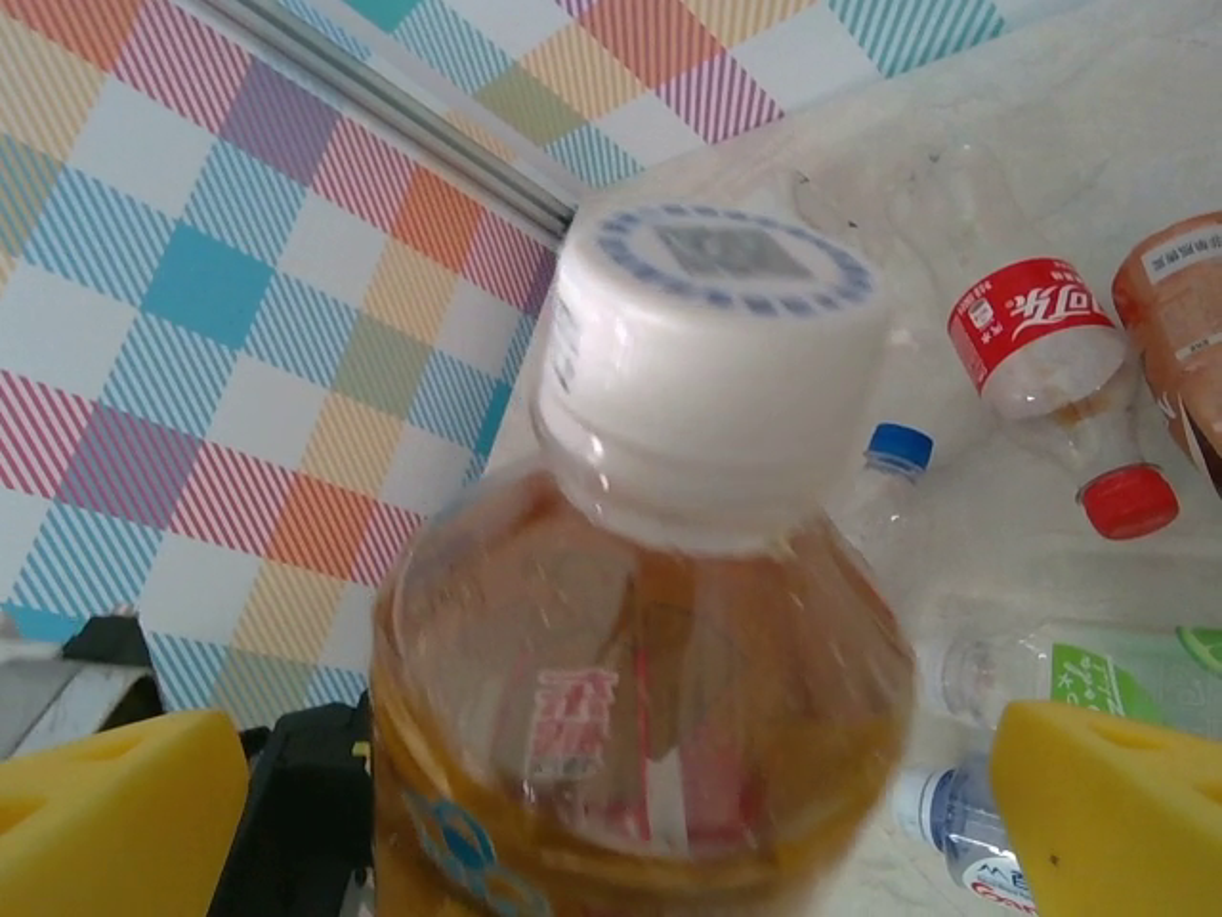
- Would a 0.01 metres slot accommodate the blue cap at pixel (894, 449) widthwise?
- No
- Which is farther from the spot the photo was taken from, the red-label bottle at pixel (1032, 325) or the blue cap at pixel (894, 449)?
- The blue cap
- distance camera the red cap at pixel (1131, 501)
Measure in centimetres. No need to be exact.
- 29 centimetres
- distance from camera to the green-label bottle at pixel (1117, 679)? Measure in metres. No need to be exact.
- 0.26 metres
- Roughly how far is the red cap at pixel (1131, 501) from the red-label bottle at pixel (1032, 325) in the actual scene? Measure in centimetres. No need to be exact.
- 9 centimetres
